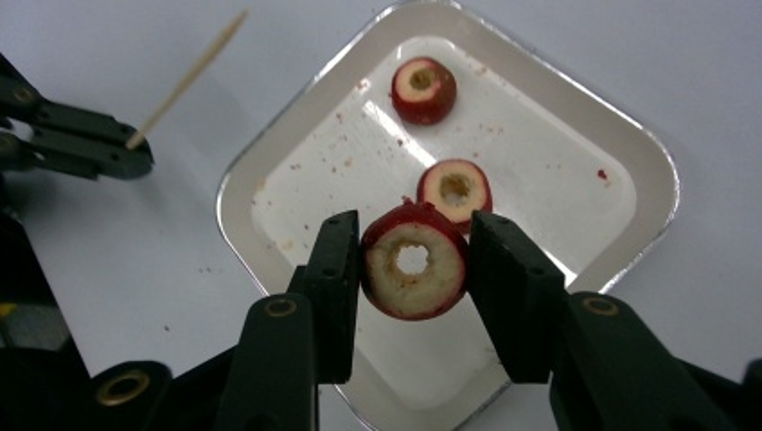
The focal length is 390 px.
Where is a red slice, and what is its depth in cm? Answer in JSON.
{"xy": [414, 295], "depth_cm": 8.3}
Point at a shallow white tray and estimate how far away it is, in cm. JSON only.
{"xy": [577, 166], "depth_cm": 15.9}
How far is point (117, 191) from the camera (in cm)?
22.9
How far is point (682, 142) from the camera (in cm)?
15.4
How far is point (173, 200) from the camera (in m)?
0.216
